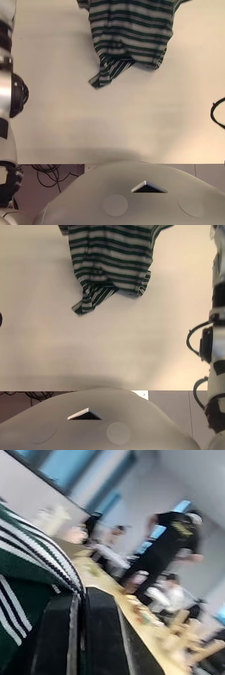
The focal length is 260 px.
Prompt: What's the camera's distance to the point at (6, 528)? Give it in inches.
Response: Approximately 3 inches.

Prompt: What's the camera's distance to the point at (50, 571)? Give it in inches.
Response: Approximately 4 inches.

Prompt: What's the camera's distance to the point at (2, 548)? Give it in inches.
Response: Approximately 3 inches.

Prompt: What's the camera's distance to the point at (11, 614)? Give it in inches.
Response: Approximately 4 inches.

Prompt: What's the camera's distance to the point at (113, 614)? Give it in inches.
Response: Approximately 3 inches.

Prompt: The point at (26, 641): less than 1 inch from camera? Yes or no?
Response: no

